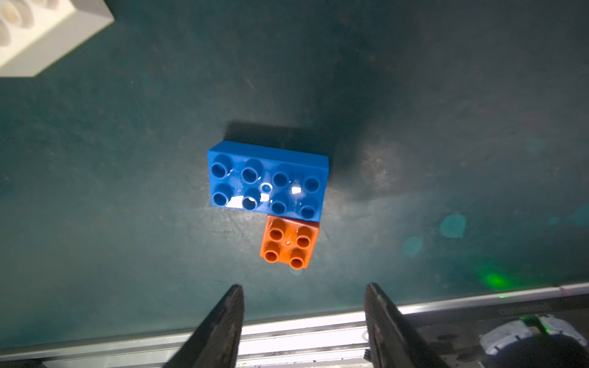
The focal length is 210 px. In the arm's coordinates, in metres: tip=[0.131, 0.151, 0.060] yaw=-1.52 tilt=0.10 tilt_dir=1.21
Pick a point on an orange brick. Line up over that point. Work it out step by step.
Orange brick: at (289, 242)
Going straight down, the gripper lands at: (303, 246)
Gap right in the image ≈ -0.010 m
Gap up in the image ≈ 0.001 m
Image right, in the arm's axes = (cos(yaw), sin(yaw)) = (cos(-1.52), sin(-1.52)) = (0.051, -0.999)
Image up, in the arm's axes = (-sin(yaw), cos(yaw)) = (0.999, 0.051)
Move = gap right × image right + gap up × image up = -0.010 × (0.051, -0.999) + 0.001 × (0.999, 0.051) = (0.000, 0.010) m
Target = tip + move = (0.131, 0.151) + (0.000, 0.010) = (0.131, 0.161) m
Length of the move = √(0.000² + 0.010²) = 0.010 m
Lined up to begin with (within 0.02 m)? 0.010 < 0.02, so yes
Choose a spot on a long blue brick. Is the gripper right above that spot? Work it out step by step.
Long blue brick: at (267, 182)
Going straight down, the gripper lands at: (303, 246)
Gap right in the image ≈ -0.021 m
Gap up in the image ≈ 0.039 m
Image right, in the arm's axes = (cos(yaw), sin(yaw)) = (cos(-1.52), sin(-1.52)) = (0.051, -0.999)
Image up, in the arm's axes = (-sin(yaw), cos(yaw)) = (0.999, 0.051)
Move = gap right × image right + gap up × image up = -0.021 × (0.051, -0.999) + 0.039 × (0.999, 0.051) = (0.038, 0.023) m
Target = tip + move = (0.131, 0.151) + (0.038, 0.023) = (0.169, 0.174) m
Length of the move = √(0.038² + 0.023²) = 0.044 m
Lined up (within 0.02 m)? 0.044 ≥ 0.02, so no
